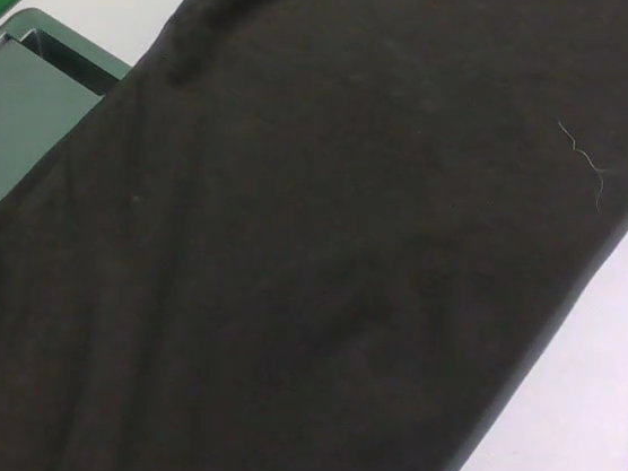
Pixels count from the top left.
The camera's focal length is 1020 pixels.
Point (365, 147) — depth? A rough figure will do. 45 cm
Point (19, 120) — depth? A rough figure will do. 51 cm
Point (504, 270) — depth? A rough figure will do. 40 cm
